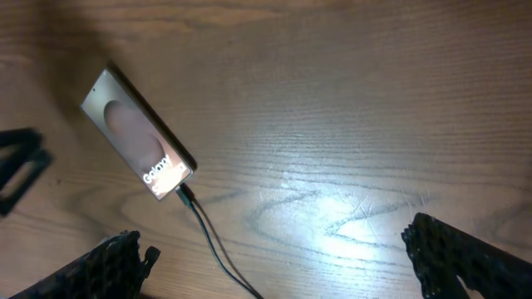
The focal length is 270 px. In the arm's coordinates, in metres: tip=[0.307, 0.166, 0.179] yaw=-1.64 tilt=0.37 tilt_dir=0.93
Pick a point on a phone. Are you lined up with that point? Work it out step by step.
Phone: pixel (115, 106)
Where the gripper would land: (322, 141)
Offset right in the image ≈ -0.248 m
Offset up in the image ≈ 0.030 m
Image right, in the arm's axes = (cos(yaw), sin(yaw)) = (cos(-1.64), sin(-1.64)) = (-0.069, -0.998)
Image up, in the arm's axes = (-sin(yaw), cos(yaw)) = (0.998, -0.069)
Move = offset right × image right + offset up × image up = -0.248 × (-0.069, -0.998) + 0.030 × (0.998, -0.069) = (0.047, 0.245) m
Goal = tip + move = (0.307, 0.166) + (0.047, 0.245) = (0.354, 0.411) m
Length of the move = √(0.047² + 0.245²) = 0.249 m
Lined up (within 0.02 m)? 0.249 ≥ 0.02, so no
